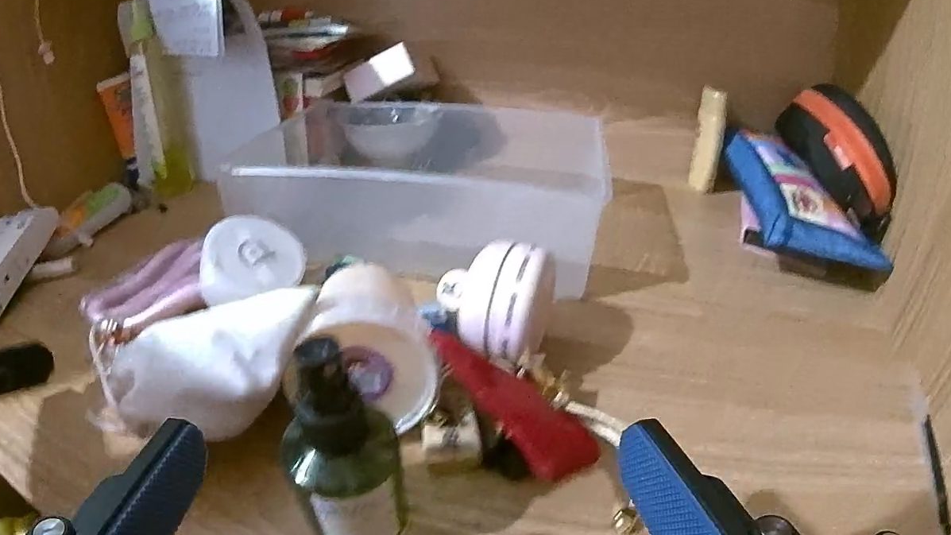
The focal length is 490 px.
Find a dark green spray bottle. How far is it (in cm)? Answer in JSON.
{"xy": [344, 466], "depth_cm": 14.5}
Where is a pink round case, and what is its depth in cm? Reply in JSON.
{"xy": [512, 296], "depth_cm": 21.6}
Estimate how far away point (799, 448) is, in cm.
18.2
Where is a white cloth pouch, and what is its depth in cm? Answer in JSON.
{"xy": [204, 367], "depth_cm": 18.0}
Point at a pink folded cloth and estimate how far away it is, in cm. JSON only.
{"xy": [146, 287], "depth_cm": 30.2}
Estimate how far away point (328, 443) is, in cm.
14.2
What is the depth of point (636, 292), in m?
0.30
